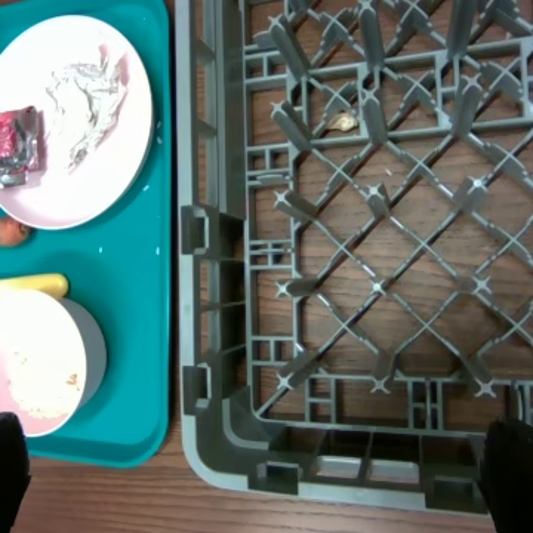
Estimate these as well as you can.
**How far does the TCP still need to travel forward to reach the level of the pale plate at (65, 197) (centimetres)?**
33.3 cm

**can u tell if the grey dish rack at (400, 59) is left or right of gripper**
Right

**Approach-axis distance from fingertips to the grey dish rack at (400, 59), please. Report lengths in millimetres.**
288 mm

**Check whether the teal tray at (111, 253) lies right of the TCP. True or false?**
False

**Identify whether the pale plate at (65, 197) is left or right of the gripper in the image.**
Left

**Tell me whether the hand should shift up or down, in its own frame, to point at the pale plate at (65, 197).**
Down

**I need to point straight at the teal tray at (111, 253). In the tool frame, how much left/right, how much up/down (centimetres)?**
Left: 12.5 cm, down: 9.3 cm

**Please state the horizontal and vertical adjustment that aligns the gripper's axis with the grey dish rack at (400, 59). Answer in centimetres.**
Right: 10.0 cm, up: 6.2 cm

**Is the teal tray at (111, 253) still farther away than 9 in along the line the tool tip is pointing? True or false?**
True

